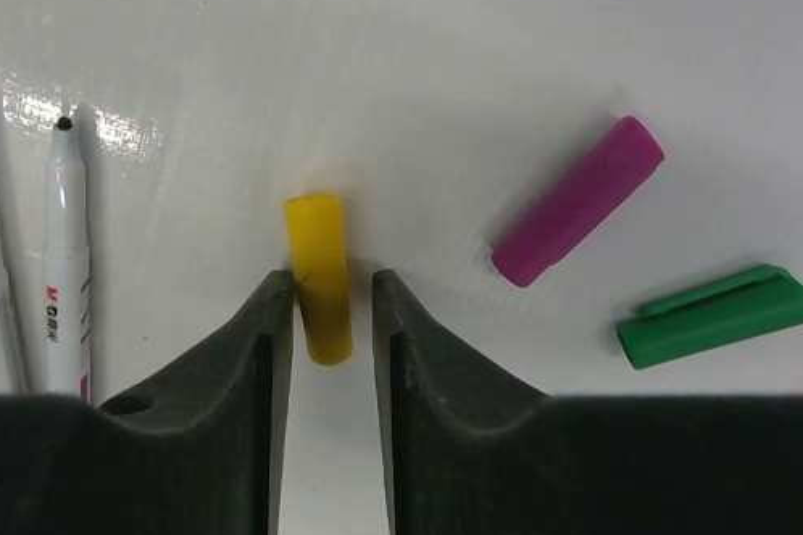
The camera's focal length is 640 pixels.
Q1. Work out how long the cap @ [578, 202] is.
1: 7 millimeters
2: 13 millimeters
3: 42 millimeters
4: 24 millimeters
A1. 3

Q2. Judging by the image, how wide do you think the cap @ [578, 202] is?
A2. 13 millimeters

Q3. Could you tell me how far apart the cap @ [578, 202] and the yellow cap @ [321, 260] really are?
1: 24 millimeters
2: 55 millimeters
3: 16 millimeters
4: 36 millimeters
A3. 2

